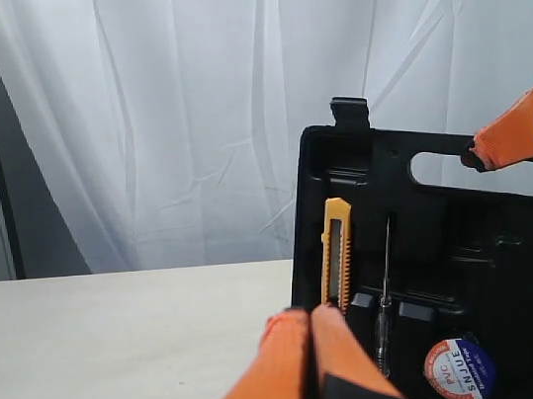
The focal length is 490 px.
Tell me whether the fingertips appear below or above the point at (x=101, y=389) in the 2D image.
In the 2D image, the fingertips are above the point at (x=101, y=389).
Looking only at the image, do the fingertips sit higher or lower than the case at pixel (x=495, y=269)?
In the image, the fingertips appear lower than the case at pixel (x=495, y=269).
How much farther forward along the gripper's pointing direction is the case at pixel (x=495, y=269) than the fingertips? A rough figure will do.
The fingertips would come level with the case at pixel (x=495, y=269) after a forward move of 17 cm.
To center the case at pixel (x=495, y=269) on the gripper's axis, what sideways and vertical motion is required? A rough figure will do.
The sideways and vertical offset from the gripper's axis to the case at pixel (x=495, y=269) is 12 cm to the right and 6 cm down.
